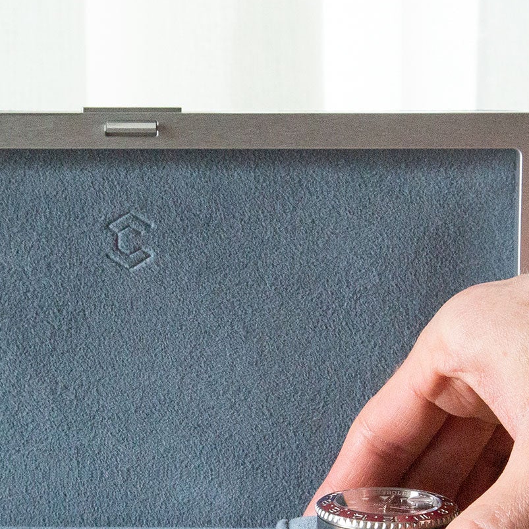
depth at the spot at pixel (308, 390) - 703 mm
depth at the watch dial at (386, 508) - 614 mm
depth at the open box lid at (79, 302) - 699 mm
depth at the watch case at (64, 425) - 703 mm
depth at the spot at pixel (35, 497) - 704 mm
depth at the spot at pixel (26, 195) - 694 mm
